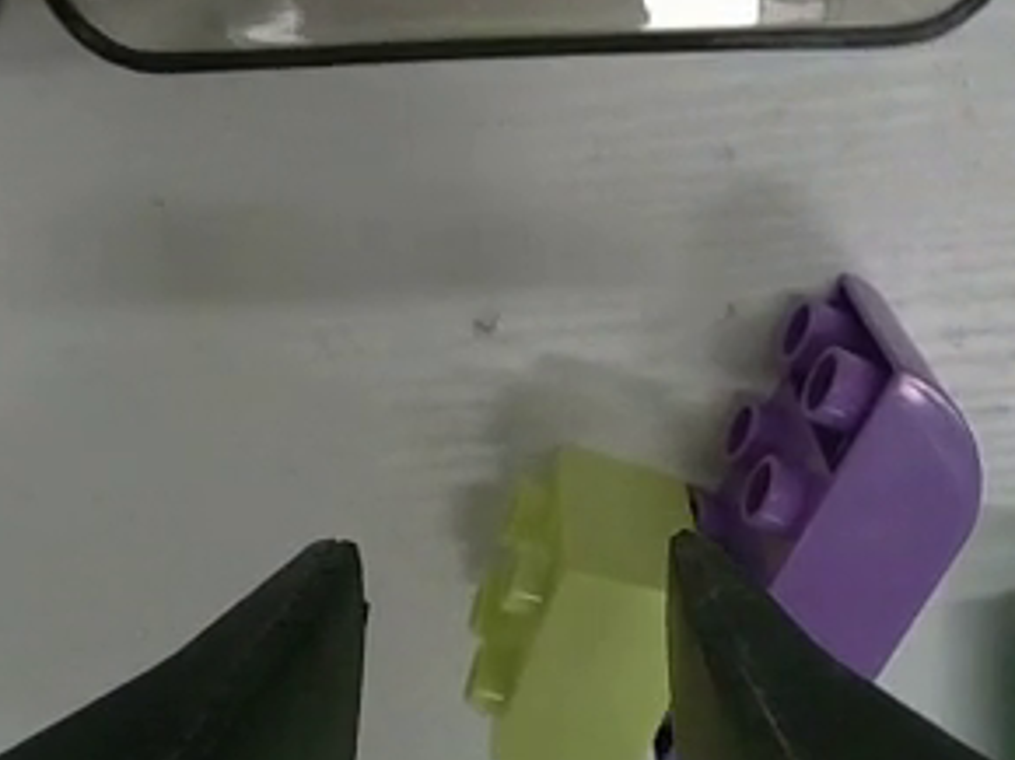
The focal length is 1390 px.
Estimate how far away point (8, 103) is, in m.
0.170
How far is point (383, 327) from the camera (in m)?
0.185
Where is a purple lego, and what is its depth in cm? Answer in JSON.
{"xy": [848, 499], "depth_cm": 16.2}
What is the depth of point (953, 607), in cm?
20.8
